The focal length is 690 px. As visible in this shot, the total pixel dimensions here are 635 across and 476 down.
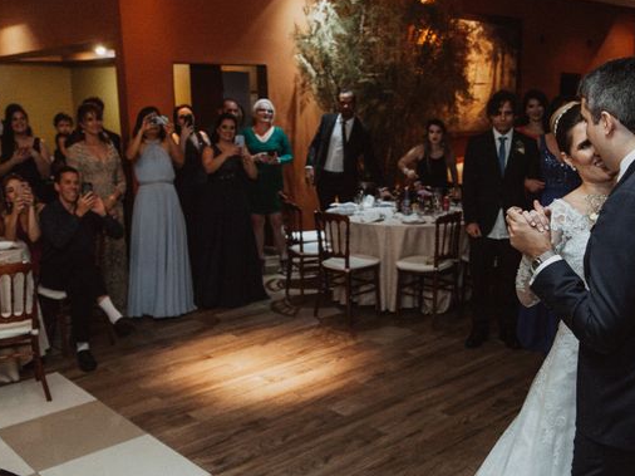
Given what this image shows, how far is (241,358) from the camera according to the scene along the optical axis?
4954 millimetres

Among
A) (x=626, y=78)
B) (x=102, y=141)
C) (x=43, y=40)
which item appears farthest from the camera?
(x=43, y=40)

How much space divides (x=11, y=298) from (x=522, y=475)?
326 centimetres

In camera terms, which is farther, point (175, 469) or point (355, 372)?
point (355, 372)

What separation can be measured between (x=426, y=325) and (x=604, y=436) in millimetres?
4073

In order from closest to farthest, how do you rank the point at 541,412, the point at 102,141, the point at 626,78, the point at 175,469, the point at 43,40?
the point at 626,78, the point at 541,412, the point at 175,469, the point at 102,141, the point at 43,40

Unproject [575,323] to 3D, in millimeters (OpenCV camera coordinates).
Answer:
(588, 194, 1571)

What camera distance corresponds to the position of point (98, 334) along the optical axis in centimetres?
559

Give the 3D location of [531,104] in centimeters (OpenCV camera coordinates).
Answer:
(179, -111, 583)

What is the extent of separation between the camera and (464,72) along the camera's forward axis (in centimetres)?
852

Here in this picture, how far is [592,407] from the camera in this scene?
1.62 meters

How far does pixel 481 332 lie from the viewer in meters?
5.14

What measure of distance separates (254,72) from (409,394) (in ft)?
20.1

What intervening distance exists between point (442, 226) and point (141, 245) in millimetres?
2542

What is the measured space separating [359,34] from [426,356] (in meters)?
4.21

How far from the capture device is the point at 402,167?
662cm

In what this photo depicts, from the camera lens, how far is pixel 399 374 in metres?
4.59

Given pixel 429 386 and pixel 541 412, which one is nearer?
pixel 541 412

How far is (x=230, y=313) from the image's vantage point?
608 centimetres

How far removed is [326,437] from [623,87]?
267cm

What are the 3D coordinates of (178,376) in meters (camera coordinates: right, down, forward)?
(-0.93, 0.92, 4.64)

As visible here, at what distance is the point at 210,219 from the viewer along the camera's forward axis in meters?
6.12

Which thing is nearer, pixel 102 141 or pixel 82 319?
pixel 82 319
